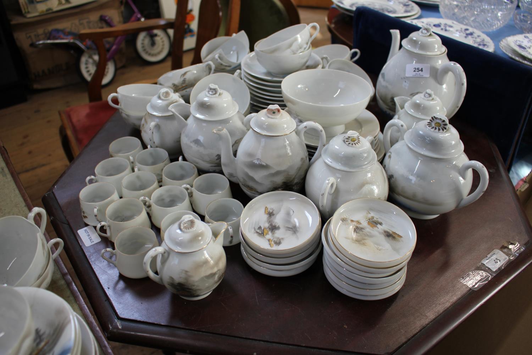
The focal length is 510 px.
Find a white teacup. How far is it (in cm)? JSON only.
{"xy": [134, 101], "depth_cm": 105.7}
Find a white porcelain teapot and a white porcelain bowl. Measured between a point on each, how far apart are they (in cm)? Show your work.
White porcelain teapot: pixel (269, 153), depth ≈ 82.7 cm
White porcelain bowl: pixel (325, 96), depth ≈ 102.0 cm
Difference across the image ≈ 16.8 cm
Depth difference = 102.0 − 82.7 = 19.3 cm
Distance = √(difference across the image² + depth difference²) = √(16.8² + 19.3²) = 25.6 cm
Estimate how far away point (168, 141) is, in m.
0.986
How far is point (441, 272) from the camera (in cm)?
78.8
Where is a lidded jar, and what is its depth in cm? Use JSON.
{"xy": [345, 173], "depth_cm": 79.8}
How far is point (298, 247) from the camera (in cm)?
75.3
